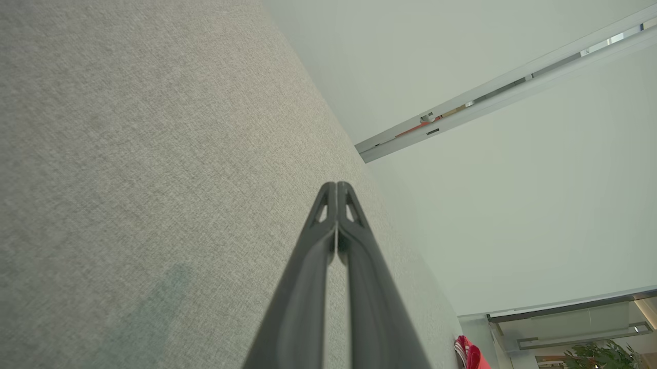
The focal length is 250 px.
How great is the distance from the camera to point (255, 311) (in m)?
0.172

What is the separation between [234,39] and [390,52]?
46.9cm

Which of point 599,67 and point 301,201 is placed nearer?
point 301,201

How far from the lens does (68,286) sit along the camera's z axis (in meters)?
0.105

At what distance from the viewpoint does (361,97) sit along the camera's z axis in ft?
2.279

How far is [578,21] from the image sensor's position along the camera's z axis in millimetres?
512

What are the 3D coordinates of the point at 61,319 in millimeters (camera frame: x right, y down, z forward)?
(-116, 62, 100)

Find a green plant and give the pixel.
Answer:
(595, 356)

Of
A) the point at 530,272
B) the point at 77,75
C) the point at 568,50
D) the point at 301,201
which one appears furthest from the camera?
the point at 530,272

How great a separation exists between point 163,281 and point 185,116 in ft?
0.363

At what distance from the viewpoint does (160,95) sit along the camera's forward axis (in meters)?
0.167

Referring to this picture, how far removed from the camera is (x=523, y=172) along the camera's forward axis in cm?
73.0

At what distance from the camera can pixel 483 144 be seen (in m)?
0.706

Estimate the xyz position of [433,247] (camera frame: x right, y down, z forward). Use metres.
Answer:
(0.402, 0.268, 0.952)

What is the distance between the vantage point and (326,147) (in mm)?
340

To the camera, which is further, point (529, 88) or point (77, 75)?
point (529, 88)

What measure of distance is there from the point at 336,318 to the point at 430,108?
2.004 ft

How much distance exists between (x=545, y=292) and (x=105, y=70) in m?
1.429

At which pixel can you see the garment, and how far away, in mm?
[469, 353], 486 mm
